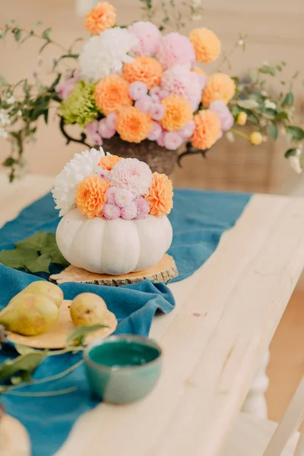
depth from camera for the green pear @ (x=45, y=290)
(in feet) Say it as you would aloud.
Five feet

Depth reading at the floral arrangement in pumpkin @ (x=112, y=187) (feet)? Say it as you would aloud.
Five feet

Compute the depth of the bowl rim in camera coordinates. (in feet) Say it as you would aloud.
Four feet

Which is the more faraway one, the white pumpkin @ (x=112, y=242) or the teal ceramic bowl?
The white pumpkin

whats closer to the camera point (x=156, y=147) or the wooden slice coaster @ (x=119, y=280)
The wooden slice coaster @ (x=119, y=280)

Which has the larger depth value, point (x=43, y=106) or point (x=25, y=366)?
Point (x=43, y=106)

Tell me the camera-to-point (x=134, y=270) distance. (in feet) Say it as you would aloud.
Five feet

